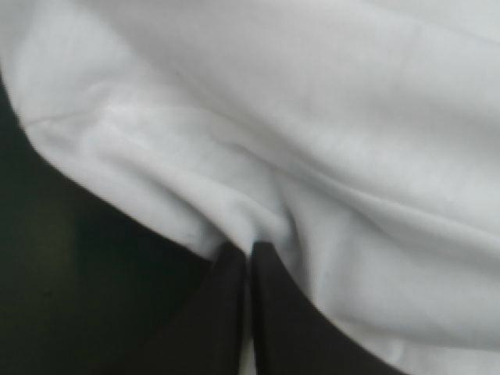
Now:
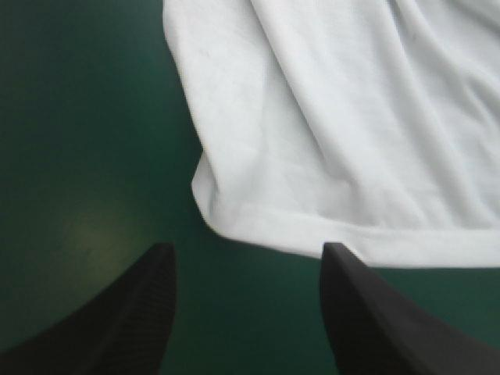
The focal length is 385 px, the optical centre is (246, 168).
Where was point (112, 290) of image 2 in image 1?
on the gripper
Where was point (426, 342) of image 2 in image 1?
on the gripper
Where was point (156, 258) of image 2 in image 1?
on the gripper
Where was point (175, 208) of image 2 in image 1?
out of view
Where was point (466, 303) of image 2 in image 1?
out of view
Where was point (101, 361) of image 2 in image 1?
on the gripper
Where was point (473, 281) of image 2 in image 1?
out of view
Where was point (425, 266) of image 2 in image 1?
out of view
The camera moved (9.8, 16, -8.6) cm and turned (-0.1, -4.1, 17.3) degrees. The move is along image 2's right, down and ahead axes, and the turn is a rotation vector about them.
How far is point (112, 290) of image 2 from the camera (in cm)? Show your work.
Match in image 1: it moves with the camera, so can't triangulate
Depth ≈ 8.8 cm
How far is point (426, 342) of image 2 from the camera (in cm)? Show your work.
Match in image 1: it moves with the camera, so can't triangulate
Depth ≈ 6.8 cm
